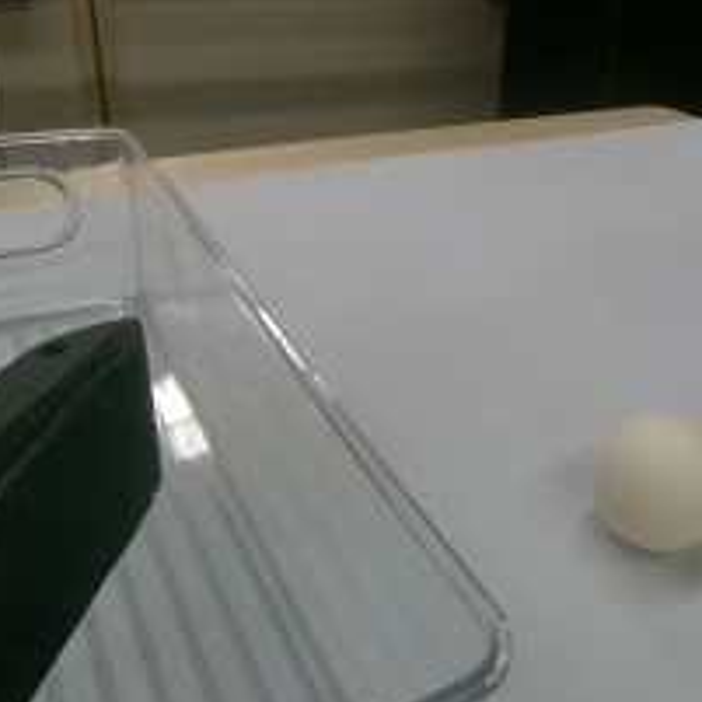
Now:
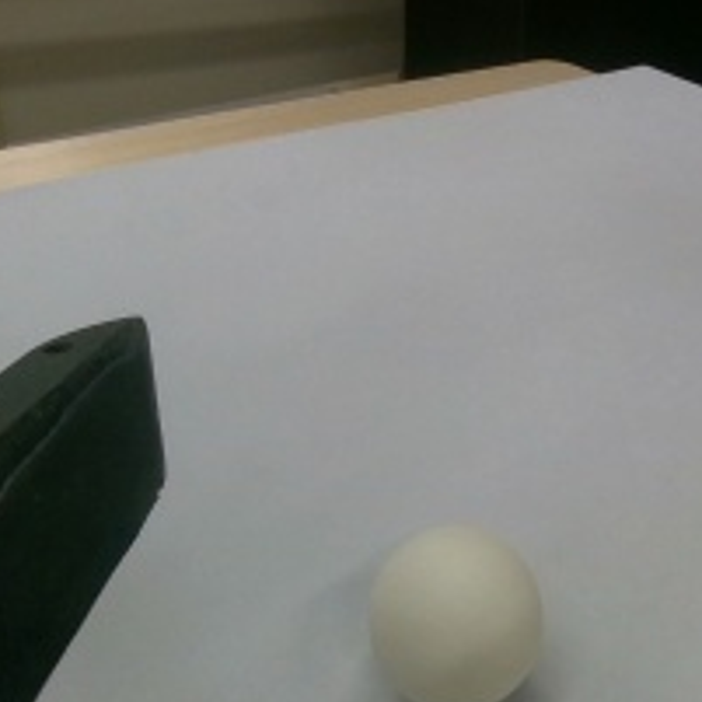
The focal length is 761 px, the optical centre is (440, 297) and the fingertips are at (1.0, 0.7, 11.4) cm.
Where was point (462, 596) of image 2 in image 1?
[673, 459]
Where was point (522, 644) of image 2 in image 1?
out of view
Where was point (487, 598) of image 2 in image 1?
[691, 465]
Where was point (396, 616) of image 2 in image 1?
[620, 469]
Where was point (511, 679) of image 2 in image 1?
out of view
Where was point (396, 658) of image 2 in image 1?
[617, 503]
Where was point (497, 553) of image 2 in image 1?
[698, 436]
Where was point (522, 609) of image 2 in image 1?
out of view
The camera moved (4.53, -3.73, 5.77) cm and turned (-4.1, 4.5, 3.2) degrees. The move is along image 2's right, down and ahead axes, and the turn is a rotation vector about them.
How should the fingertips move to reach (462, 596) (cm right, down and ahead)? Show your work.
In image 1: (673, 459)
Lens distortion: small
Without the rotation = (673, 459) rotated by (4.1, -4.5, -3.2) degrees = (614, 389)
Disparity in y = 389 - 596 = -207 px
Pixels from centre = 389 - 297 = 92 px
Depth = (focal length * move down - pixels from centre * move ahead) / disparity = (761 * (-3.73) - 92 * 5.77) / (-207) = (-2838.53 - 530.84) / (-207) = -3369.37 / (-207) = 16.3 cm
Right of the camera = (x - centre x) * depth / focal length = (462 - 440) * 16.3 / 761 = 0.5 cm
Down from the camera = (y - centre y) * depth / focal length = (596 - 297) * 16.3 / 761 = 6.4 cm
Offset = (right, down, depth) - fingertips = (0.5, 6.4, 16.3) - (1.0, 0.7, 11.4) = (-0.5, 5.7, 4.9) cm
If I closed now, would that point be between the fingertips? no
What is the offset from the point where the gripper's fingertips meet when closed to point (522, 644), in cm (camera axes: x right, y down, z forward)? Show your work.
In image 1: out of view, so can't triangulate
Estimated depth: about 16.4 cm
Right of the camera = (x - centre x) * depth / focal length = (522 - 440) * 16.4 / 761 = 1.8 cm
Down from the camera = (y - centre y) * depth / focal length = (644 - 297) * 16.4 / 761 = 7.5 cm
Offset = (right, down, depth) - fingertips = (1.8, 7.5, 16.4) - (1.0, 0.7, 11.4) = (0.8, 6.8, 5.0) cm
If I closed now, would that point be between the fingertips? no
